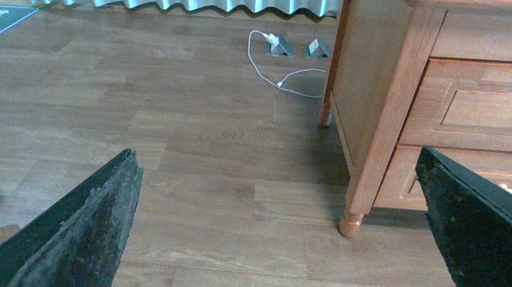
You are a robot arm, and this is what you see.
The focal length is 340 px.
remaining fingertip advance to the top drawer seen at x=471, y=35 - 31.4 cm
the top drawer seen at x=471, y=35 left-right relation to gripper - right
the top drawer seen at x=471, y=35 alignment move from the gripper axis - 27.4 cm right, 7.5 cm down
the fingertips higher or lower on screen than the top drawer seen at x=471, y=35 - lower
